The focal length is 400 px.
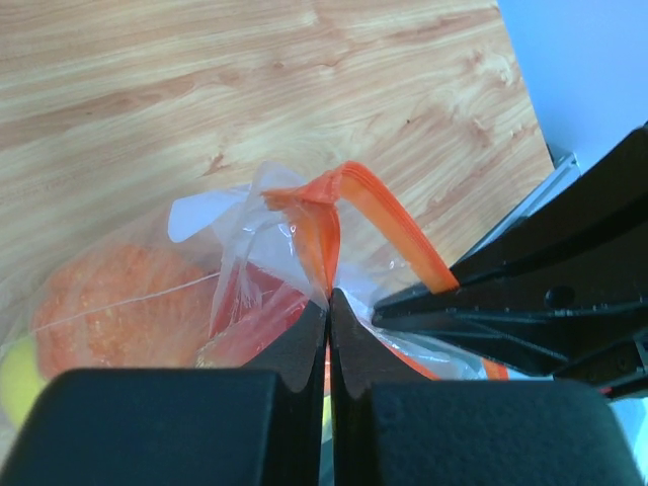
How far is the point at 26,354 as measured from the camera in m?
0.23

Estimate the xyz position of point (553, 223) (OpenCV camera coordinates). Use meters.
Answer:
(0.076, -0.008, 0.134)

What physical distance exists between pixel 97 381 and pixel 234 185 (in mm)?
289

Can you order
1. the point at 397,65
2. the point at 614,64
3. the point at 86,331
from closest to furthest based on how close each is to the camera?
the point at 86,331, the point at 397,65, the point at 614,64

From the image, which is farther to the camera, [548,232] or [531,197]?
[531,197]

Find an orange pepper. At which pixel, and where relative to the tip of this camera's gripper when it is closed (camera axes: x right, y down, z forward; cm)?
(112, 315), offset (-14.0, 2.4, 10.4)

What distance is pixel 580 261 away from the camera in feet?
0.40

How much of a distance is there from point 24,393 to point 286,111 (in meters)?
0.27

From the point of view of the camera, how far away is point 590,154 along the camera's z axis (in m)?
0.65

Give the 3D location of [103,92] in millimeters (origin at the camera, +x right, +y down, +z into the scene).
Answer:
(-152, -103, 262)

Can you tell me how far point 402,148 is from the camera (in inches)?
16.59

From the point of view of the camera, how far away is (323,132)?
14.31 inches

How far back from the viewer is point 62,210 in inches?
9.56

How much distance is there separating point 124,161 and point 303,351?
0.24m

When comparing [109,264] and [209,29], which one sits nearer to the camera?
[109,264]

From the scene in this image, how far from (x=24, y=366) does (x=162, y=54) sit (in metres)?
0.23

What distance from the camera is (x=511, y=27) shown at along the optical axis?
0.59m

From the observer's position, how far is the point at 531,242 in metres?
0.14
